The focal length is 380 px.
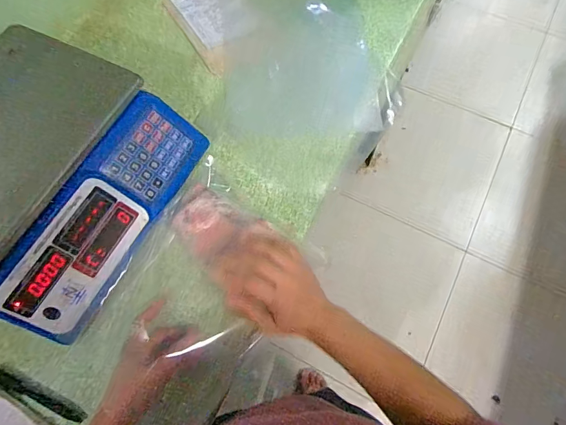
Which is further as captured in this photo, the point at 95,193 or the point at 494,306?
the point at 494,306

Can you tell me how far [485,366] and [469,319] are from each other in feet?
0.471

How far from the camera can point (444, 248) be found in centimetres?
132.7

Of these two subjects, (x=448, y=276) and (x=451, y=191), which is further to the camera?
(x=451, y=191)

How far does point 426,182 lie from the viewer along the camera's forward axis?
1.471 meters

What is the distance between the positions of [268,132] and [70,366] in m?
0.423

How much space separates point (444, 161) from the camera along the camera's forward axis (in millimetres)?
1486

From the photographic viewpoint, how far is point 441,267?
4.274 feet

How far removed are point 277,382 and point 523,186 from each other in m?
1.351

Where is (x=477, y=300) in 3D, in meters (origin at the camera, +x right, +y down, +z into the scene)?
(0.644, 0.288, 1.251)

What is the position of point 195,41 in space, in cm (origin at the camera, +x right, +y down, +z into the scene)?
(-15.6, -30.6, 67.9)

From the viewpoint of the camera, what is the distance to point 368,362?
0.413m

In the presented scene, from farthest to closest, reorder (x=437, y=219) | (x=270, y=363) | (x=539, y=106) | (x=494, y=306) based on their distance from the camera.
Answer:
1. (x=539, y=106)
2. (x=437, y=219)
3. (x=494, y=306)
4. (x=270, y=363)

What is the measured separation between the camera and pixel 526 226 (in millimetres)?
1423

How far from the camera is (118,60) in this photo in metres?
0.655

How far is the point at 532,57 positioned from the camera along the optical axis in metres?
1.657

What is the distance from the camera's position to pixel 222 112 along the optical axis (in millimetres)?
629

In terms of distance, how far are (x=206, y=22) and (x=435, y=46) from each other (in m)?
1.468

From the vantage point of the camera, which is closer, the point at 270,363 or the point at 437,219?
the point at 270,363

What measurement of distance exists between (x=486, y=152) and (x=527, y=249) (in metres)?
0.395

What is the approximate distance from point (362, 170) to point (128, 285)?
1111 millimetres

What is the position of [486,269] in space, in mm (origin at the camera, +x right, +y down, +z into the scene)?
(686, 190, 1275)

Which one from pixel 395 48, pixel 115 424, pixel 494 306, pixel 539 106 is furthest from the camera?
pixel 539 106
